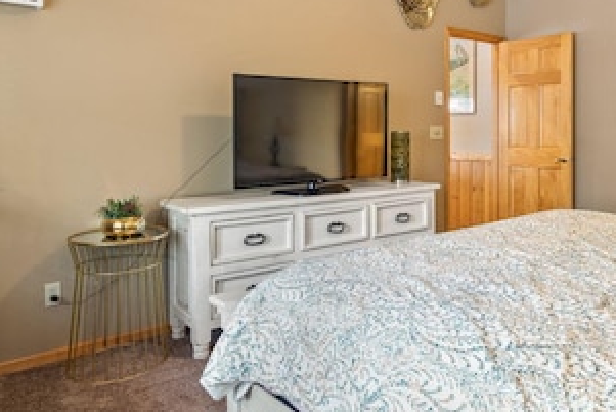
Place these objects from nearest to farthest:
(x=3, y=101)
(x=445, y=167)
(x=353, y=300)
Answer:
1. (x=353, y=300)
2. (x=3, y=101)
3. (x=445, y=167)

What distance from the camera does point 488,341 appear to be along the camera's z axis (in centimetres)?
111

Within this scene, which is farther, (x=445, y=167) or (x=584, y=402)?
(x=445, y=167)

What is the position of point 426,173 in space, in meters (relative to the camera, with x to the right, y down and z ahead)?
(0.95, -0.27, 4.09)

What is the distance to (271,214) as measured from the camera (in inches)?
118

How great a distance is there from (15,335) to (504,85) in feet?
12.1

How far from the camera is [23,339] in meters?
2.97

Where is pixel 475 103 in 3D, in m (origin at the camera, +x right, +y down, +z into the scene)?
(1.74, -1.05, 5.20)

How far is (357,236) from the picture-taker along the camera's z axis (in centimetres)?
328

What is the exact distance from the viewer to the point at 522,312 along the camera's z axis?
4.10ft

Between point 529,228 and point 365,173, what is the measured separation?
1548mm

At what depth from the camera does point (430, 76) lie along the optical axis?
3964 mm

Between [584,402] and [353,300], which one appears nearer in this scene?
[584,402]

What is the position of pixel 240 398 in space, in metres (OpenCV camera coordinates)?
(-0.18, 0.55, 1.74)

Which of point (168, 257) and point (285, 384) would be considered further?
point (168, 257)

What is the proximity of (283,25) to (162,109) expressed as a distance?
3.01ft

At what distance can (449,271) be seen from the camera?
1605 mm

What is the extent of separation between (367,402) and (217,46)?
8.21 feet

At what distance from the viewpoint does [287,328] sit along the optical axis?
4.98 feet

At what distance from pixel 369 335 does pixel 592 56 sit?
3375mm

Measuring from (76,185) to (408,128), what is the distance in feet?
7.25

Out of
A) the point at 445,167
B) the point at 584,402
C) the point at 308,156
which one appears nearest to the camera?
the point at 584,402

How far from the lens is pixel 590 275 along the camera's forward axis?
1506 millimetres
